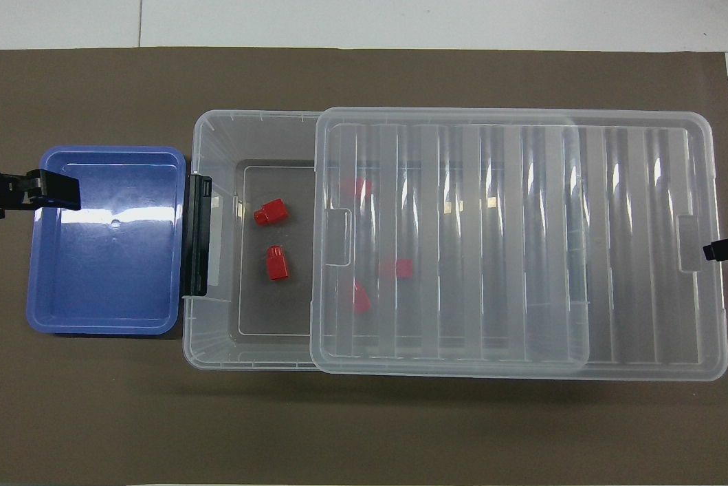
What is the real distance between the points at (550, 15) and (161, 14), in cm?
75.4
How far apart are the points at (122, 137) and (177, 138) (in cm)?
10.0
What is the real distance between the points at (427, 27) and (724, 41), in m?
0.569
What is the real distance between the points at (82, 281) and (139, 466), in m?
0.338
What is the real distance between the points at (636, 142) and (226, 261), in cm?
68.2
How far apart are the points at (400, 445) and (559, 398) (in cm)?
28.9
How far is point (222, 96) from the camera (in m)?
0.889
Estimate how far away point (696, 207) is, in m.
0.679
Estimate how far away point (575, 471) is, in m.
0.813
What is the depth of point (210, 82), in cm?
89.1
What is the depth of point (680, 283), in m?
0.668
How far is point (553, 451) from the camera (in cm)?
81.4
